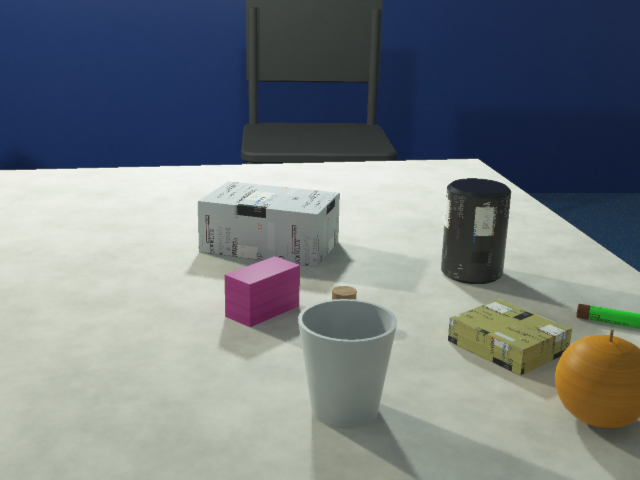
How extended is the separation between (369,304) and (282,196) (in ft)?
1.237

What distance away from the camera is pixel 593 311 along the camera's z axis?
877 millimetres

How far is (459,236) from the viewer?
0.958 meters

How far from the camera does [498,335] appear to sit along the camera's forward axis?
786 millimetres

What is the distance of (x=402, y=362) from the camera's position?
0.788 m

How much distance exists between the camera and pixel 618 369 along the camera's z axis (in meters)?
0.653

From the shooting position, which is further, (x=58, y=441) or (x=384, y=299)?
(x=384, y=299)

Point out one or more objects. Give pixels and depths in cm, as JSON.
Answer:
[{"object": "can", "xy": [475, 230], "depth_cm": 94.8}, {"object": "box", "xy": [509, 336], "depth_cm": 78.5}]

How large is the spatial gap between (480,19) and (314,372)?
9.692 feet

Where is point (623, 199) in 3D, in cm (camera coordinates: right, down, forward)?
(129.9, -17.3, 356.9)

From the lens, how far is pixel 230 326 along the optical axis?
0.854 meters

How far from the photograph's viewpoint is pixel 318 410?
0.684 metres

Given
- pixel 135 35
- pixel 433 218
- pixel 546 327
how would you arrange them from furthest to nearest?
pixel 135 35 > pixel 433 218 > pixel 546 327

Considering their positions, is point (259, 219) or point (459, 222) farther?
point (259, 219)

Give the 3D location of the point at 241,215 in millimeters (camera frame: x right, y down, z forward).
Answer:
(-96, -30, 1020)

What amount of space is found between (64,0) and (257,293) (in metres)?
2.754

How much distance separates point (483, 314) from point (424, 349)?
7.1 cm

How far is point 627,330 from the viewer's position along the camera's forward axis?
2.835 feet
